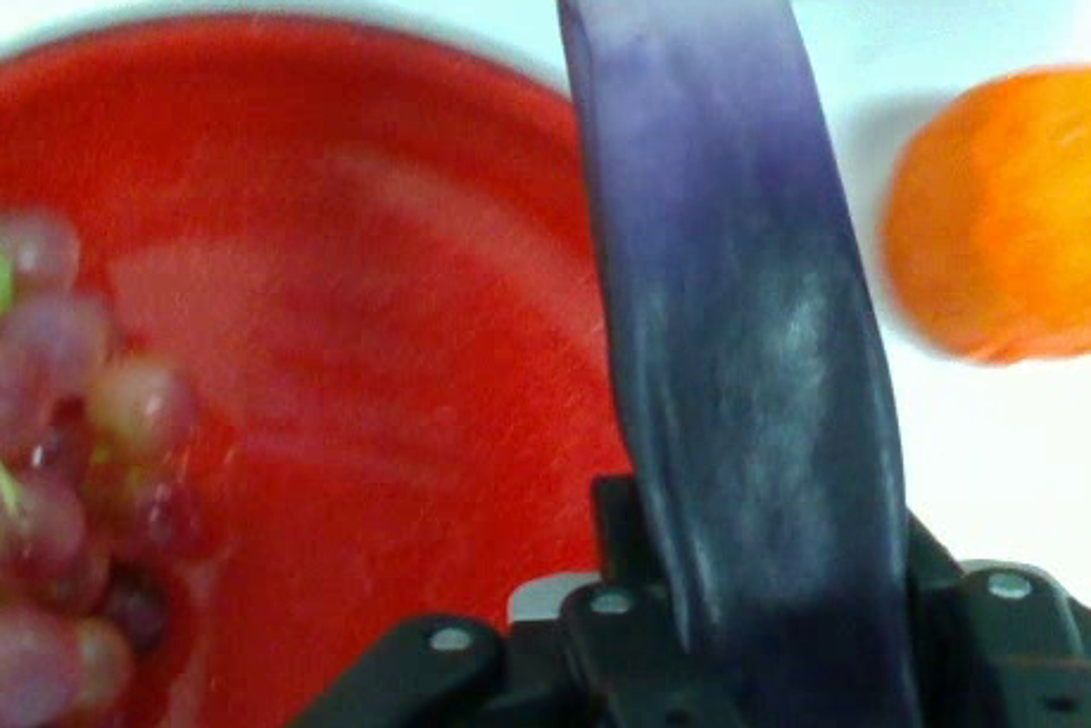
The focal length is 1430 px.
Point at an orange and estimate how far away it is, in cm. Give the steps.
Pixel: (1054, 203)
Endpoints: (1030, 71), (1070, 354)
Size in pixels = sqrt((1070 - 1030)**2 + (354 - 71)**2) = 286 px
True size ~ 5.7 cm
Distance = focal length * true size / size in pixels = 1430 * 5.7 / 286 = 28.5 cm
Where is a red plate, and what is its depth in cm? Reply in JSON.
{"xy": [326, 210], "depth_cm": 30.8}
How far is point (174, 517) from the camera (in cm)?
28.2
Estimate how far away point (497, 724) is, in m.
0.138
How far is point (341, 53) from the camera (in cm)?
28.5
